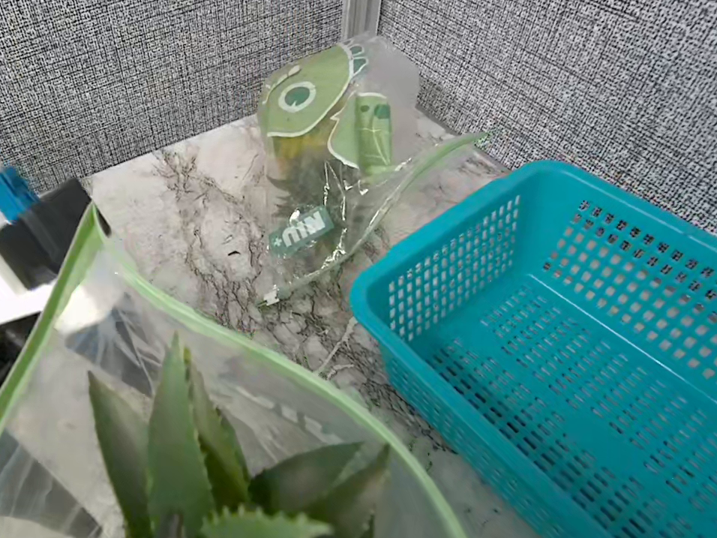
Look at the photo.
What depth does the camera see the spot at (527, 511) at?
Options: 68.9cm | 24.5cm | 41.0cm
41.0cm
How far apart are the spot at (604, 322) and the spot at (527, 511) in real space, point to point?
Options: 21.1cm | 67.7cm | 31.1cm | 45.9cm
21.1cm
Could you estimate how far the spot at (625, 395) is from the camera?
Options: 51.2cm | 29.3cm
51.2cm
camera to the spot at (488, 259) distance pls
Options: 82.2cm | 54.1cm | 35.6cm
54.1cm
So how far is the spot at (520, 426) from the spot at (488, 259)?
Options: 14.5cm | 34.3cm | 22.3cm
14.5cm
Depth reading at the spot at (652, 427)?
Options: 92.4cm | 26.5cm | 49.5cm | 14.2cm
49.5cm
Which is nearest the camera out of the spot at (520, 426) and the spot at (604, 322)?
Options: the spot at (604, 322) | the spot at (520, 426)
the spot at (520, 426)
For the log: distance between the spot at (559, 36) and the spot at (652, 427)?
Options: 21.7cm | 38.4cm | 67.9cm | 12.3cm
38.4cm
